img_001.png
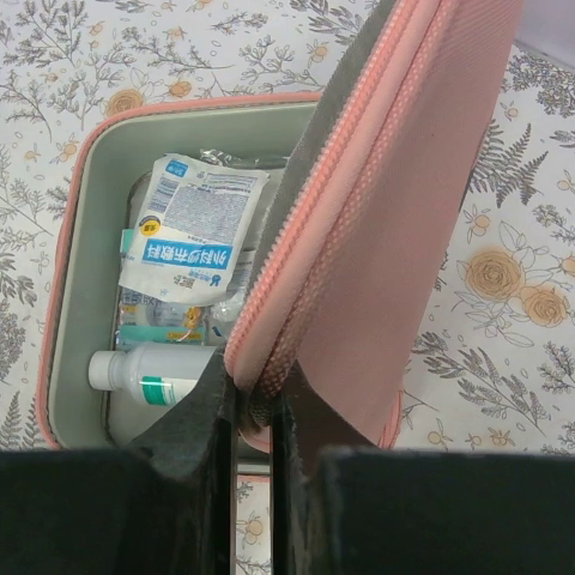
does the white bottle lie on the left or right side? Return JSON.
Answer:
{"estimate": "left"}
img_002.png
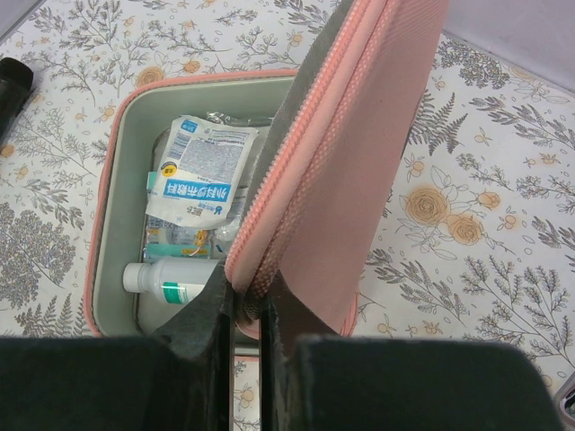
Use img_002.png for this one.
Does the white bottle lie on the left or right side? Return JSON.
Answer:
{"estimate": "left"}
